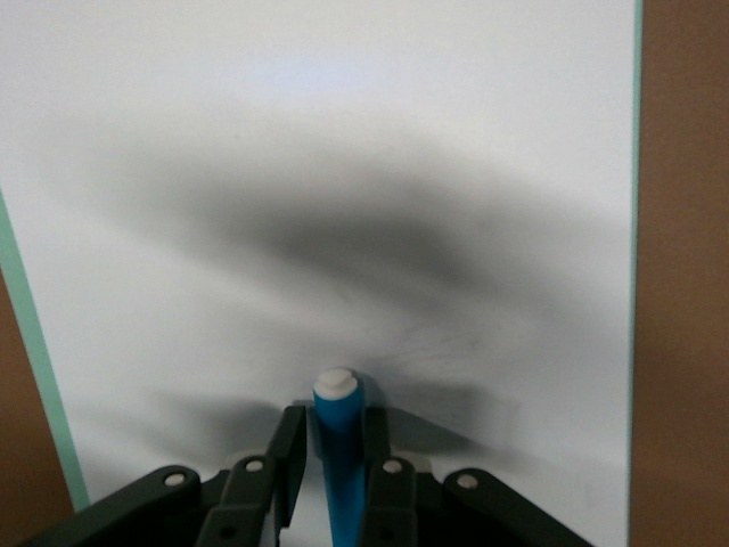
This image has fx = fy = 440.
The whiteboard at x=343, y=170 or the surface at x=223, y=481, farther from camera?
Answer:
whiteboard at x=343, y=170
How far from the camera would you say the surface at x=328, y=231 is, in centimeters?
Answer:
15.0
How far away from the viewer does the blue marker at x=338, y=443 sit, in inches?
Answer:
6.0
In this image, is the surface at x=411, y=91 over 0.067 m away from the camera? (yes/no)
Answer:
yes
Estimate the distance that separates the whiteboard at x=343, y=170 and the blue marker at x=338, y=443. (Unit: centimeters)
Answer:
9.3
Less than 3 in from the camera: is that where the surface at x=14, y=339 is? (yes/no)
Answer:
no
